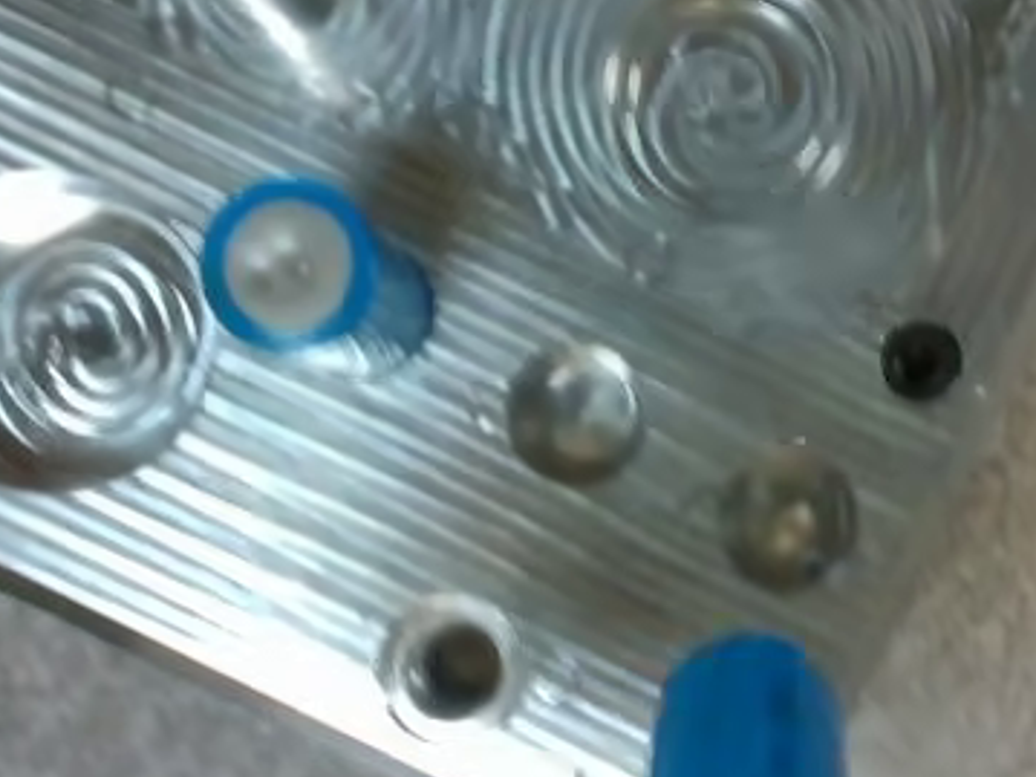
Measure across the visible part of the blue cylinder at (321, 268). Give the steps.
True size ≈ 1.7 cm
Endpoints: (300, 352), (340, 195)
Size in pixels = sqrt((340 - 300)^2 + (352 - 195)^2) = 162 px
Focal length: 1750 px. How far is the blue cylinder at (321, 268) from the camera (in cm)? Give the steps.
Distance = focal length * true size / size in pixels = 1750 * 1.7 / 162 = 18.4 cm
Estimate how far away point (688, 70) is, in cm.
22.8
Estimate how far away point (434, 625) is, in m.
0.228
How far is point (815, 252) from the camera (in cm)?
22.8
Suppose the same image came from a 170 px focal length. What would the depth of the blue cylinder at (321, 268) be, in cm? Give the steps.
Distance = focal length * true size / size in pixels = 170 * 1.7 / 162 = 1.8 cm
